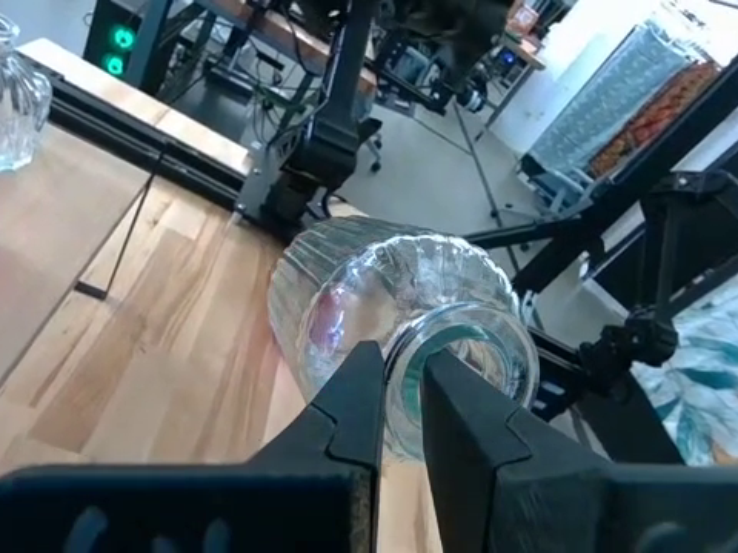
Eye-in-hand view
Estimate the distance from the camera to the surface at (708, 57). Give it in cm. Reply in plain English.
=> It's roughly 433 centimeters from the lens.
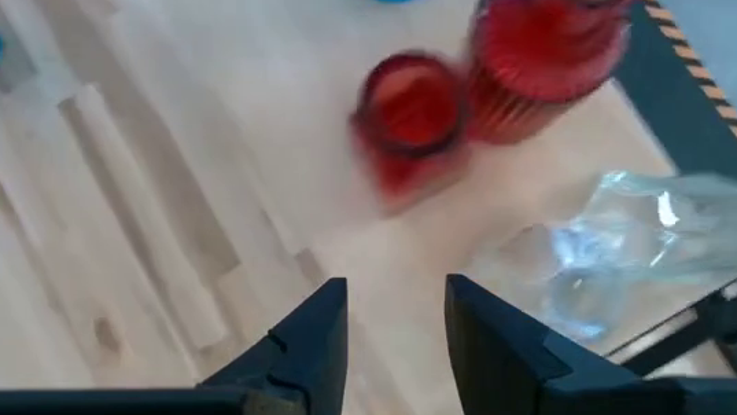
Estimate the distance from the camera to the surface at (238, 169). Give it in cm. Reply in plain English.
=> It's roughly 42 centimeters from the lens.
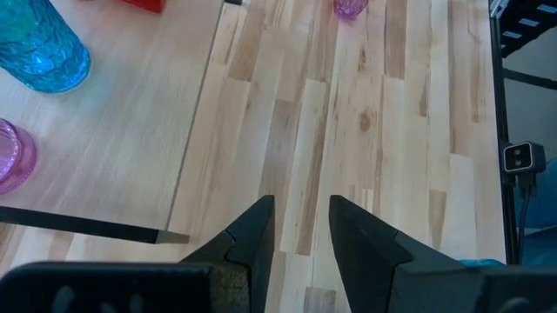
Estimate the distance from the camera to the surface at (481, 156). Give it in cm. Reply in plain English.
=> It's roughly 49 centimeters from the lens.
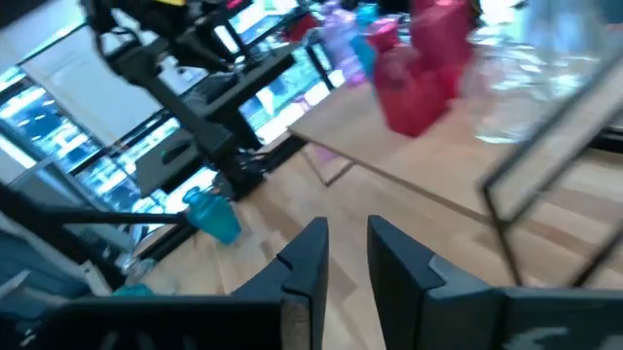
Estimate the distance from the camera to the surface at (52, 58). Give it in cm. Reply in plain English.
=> It's roughly 257 centimeters from the lens.
